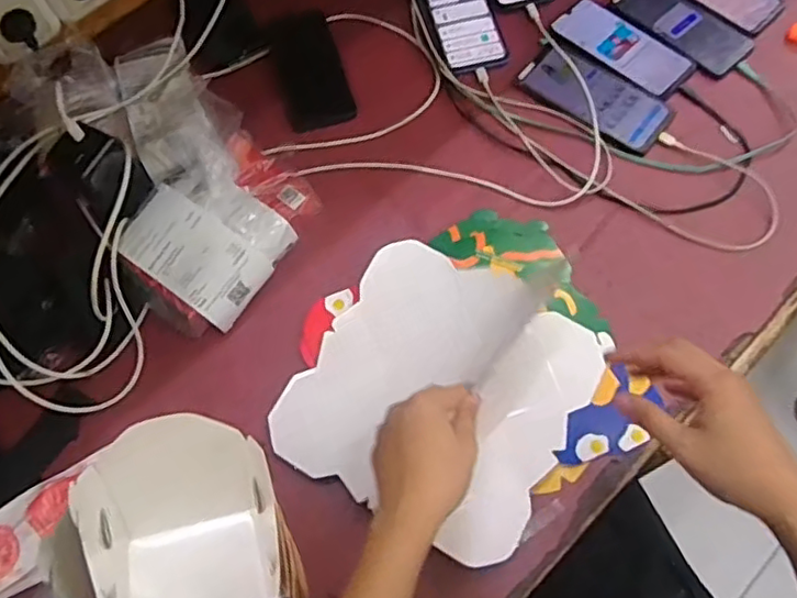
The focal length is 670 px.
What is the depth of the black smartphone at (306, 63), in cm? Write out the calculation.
Edges: (291, 13), (328, 127)
Actual span across the line of sight ≈ 14.1 cm
Apparent span = √((328 − 291)² + (127 − 13)²) = 120 px
Depth = focal length × actual span / apparent span = 670 × 14.1 / 120 = 78.7 cm
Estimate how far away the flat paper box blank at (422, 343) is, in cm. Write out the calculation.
Edges: (273, 452), (546, 224)
Actual span across the line of sight ≈ 33.0 cm
Apparent span = √((546 − 273)² + (452 − 224)²) = 356 px
Depth = focal length × actual span / apparent span = 670 × 33.0 / 356 = 62.1 cm
